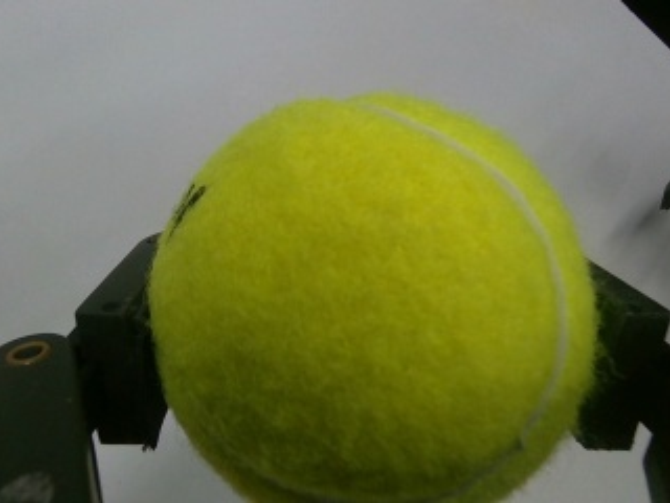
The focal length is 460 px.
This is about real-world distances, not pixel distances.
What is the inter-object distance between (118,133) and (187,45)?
0.07 m

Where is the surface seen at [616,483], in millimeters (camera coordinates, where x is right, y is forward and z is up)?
(160, 272, -132)

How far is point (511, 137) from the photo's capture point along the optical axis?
1.106 ft

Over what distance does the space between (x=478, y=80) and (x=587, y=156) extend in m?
0.10

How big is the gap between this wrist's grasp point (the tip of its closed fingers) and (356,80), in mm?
222

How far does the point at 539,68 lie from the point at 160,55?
0.29m

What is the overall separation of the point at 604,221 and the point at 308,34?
246mm

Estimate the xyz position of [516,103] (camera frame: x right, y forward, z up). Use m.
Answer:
(0.134, 0.349, 0.110)

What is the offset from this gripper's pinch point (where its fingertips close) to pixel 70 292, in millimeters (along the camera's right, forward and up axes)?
(-123, 87, -17)

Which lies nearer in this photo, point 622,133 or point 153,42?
point 153,42

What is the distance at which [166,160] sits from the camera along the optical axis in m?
0.24

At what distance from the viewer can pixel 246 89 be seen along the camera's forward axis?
0.880 ft

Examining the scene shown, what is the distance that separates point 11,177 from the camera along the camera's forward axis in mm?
206

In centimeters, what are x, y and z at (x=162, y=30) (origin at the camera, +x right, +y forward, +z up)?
(-10.3, 26.1, 13.1)

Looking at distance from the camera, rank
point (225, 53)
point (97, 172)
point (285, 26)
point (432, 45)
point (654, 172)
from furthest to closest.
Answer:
point (654, 172), point (432, 45), point (285, 26), point (225, 53), point (97, 172)

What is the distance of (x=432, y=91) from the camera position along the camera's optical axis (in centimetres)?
32.3

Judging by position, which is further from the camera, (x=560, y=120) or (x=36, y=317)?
(x=560, y=120)

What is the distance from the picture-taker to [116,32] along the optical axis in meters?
0.25

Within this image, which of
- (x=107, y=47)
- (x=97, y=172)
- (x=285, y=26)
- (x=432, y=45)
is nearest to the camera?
(x=97, y=172)

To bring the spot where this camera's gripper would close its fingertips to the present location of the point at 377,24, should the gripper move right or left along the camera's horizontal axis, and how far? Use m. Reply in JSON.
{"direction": "right", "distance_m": 0.029}

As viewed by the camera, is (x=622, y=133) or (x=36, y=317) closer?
(x=36, y=317)

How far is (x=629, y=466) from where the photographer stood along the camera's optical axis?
0.28 metres

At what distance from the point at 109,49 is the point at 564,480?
34.9cm

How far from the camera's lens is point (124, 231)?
217 millimetres

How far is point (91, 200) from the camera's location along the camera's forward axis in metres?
0.22

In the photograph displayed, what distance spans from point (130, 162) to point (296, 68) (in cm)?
12.2

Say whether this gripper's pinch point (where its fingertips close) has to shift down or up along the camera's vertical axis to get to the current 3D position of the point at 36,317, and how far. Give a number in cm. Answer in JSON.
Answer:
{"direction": "down", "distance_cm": 2.7}
